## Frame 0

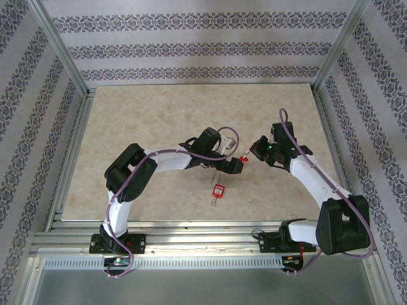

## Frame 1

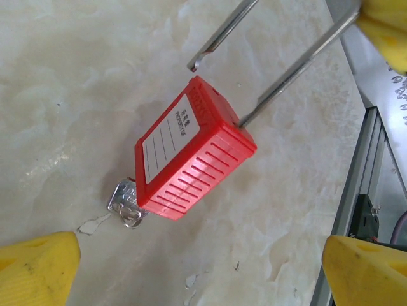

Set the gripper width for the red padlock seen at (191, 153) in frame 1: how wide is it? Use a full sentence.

To grasp the red padlock seen at (191, 153) in frame 1, the gripper must open about 5.0 centimetres.

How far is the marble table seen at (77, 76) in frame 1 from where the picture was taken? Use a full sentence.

The distance from the camera to the marble table seen at (77, 76) in frame 1 is 12.3 centimetres.

